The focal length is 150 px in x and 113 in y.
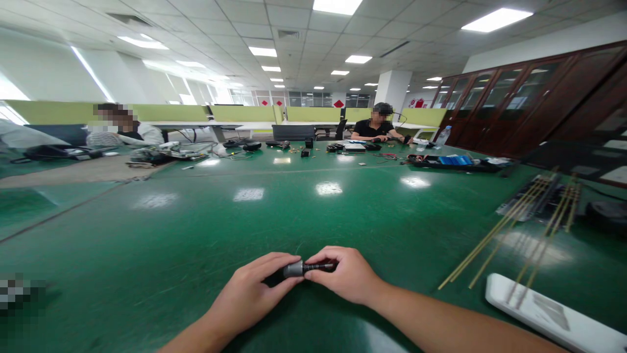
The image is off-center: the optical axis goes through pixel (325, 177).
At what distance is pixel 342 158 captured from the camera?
99.3cm

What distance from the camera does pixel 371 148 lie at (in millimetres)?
1163

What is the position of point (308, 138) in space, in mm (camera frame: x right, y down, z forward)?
(-132, -401, 1192)

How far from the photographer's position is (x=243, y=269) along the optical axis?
0.226 m

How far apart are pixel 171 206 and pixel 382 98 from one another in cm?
672.6

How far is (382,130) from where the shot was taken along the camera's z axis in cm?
169.4

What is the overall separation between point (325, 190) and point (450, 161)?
785mm

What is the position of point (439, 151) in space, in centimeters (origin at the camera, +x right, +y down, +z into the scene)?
(93.7, -27.8, 124.8)

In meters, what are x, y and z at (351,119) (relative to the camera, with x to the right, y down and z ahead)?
(0.630, -1.832, 3.659)

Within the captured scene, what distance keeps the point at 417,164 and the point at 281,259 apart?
918 millimetres

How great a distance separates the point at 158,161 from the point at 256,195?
0.777 m

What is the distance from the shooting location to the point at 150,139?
1.592 m

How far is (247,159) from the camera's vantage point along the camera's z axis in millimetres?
962

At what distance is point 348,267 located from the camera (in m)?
0.241

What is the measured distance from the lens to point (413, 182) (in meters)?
0.674

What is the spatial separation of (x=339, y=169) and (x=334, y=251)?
594mm

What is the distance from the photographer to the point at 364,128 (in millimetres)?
1711

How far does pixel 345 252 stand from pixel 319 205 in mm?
252
